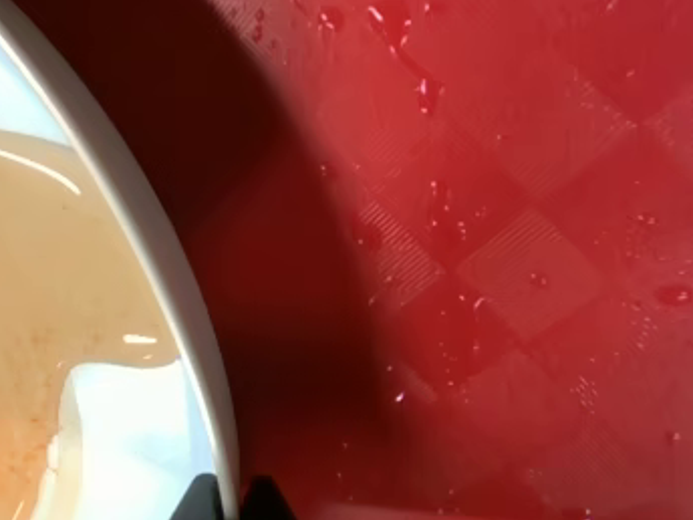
Depth reading at the spot at pixel x=401, y=287? Use a full sentence.
Answer: The camera's distance to the spot at pixel x=401, y=287 comes out to 8.7cm.
Tell me how far into the scene the wet tray at pixel x=563, y=246 sits, measured from the camera. Use a full sentence.
Answer: The camera sees the wet tray at pixel x=563, y=246 at a depth of 8.1cm.
Depth estimate for the spot at pixel x=387, y=265, please. Use a full sentence.
Answer: Along the camera's viewing axis, the spot at pixel x=387, y=265 is 8.6cm out.
The spot at pixel x=411, y=254 is less than 4cm from camera, true?
Answer: No
Straight-line distance, the wet tray at pixel x=563, y=246 to the spot at pixel x=33, y=512? Use a full sentence.
Answer: The wet tray at pixel x=563, y=246 and the spot at pixel x=33, y=512 sit about 10.1cm from each other.
